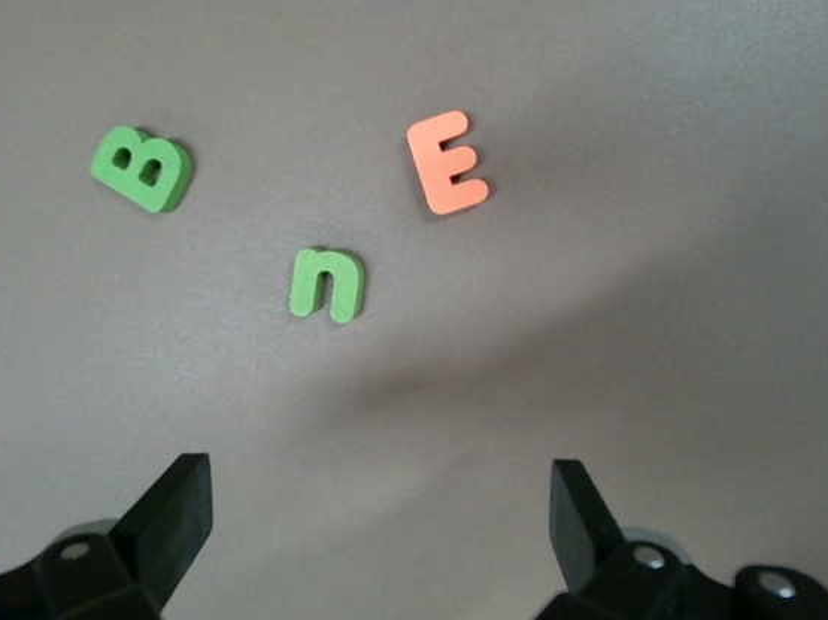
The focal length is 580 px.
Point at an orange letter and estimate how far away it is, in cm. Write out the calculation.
Position in the image: (437, 164)
Edges: (434, 117), (461, 209)
Apparent size = √((461 - 434)² + (209 - 117)²) = 96 px
Physical size ≈ 3.1 cm
Depth = focal length × physical size / apparent size = 580 × 3.1 / 96 = 18.7 cm
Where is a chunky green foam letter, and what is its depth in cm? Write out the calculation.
Position in the image: (315, 263)
Edges: (292, 280), (363, 290)
Apparent size = √((363 - 292)² + (290 - 280)²) = 72 px
Physical size ≈ 2.5 cm
Depth = focal length × physical size / apparent size = 580 × 2.5 / 72 = 20.1 cm
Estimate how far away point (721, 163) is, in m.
0.19
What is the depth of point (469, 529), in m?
0.21
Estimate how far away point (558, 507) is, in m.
0.14
